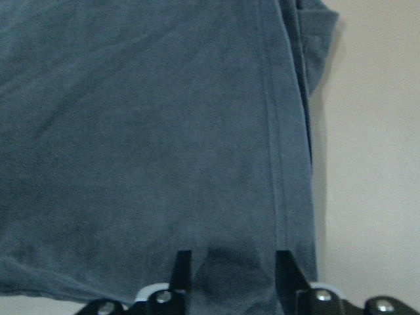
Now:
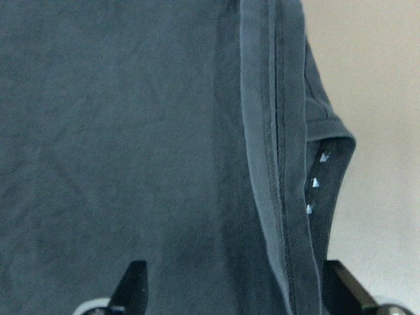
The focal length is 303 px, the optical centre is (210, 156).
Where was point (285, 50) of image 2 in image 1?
out of view
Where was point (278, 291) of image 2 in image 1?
out of view
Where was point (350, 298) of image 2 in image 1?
on the gripper
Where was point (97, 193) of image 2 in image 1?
out of view
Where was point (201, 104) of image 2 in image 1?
out of view
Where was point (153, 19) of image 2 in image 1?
out of view
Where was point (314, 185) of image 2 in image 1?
out of view
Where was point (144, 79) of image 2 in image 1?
out of view
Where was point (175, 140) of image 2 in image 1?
out of view
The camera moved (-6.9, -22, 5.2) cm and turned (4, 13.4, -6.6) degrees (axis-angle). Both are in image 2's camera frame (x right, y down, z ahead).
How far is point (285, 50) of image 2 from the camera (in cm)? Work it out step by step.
Match in image 1: out of view, so can't triangulate
Depth ≈ 22.0 cm
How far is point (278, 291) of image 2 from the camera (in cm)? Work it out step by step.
Match in image 1: out of view, so can't triangulate
Depth ≈ 19.5 cm
